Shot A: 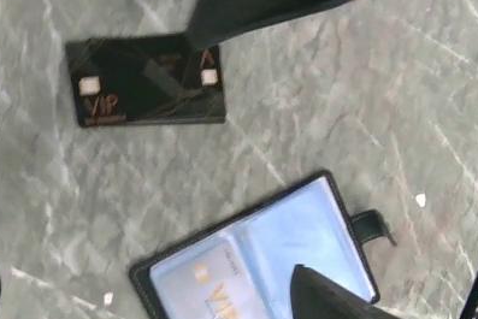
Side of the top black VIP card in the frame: left.
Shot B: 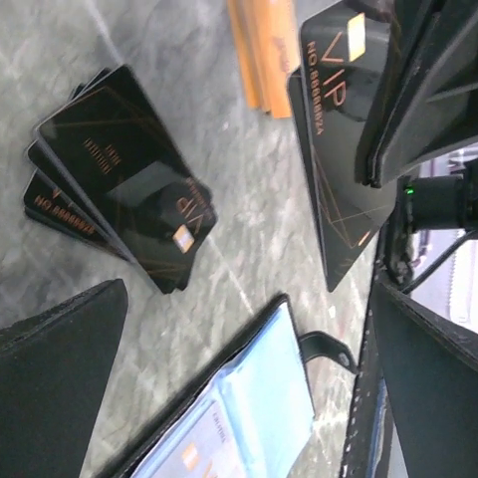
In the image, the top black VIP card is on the left.
